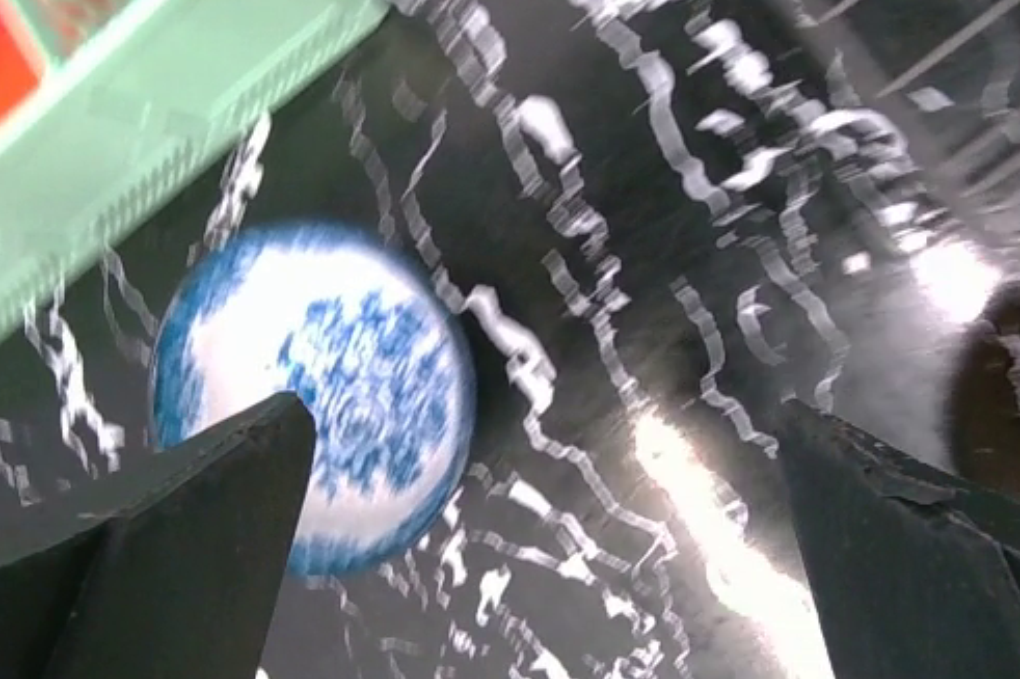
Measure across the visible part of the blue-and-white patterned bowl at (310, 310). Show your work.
Real size: about 11.7 cm
Opposite edges: (194, 268), (442, 505)
Size in pixels = sqrt((442 - 194)^2 + (505 - 268)^2) = 343 px
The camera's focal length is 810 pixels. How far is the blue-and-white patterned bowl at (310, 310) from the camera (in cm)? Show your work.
Distance = focal length * real size / size in pixels = 810 * 11.7 / 343 = 27.6 cm
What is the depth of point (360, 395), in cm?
30.7
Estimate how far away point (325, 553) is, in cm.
27.1
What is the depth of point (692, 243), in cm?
29.0
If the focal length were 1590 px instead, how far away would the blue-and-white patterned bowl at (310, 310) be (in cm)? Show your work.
Distance = focal length * real size / size in pixels = 1590 * 11.7 / 343 = 54.2 cm
